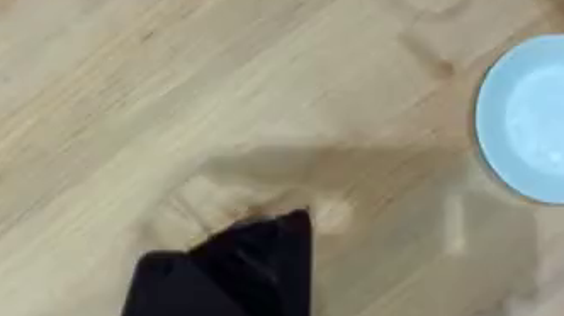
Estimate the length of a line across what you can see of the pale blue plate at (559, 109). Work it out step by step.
Real span ≈ 11.3 cm
Edges: (561, 36), (561, 203)
Span in the image = 203 - 36 = 167 px
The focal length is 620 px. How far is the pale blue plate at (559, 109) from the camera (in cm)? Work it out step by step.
Distance from the camera = focal length · real span / span in the image = 620 · 11.3 / 167 = 42.0 cm
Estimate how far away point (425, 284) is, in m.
0.417
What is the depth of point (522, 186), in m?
0.414
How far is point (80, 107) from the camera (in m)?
0.424
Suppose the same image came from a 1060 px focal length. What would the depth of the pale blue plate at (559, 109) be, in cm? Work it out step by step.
Distance from the camera = focal length · real span / span in the image = 1060 · 11.3 / 167 = 71.7 cm
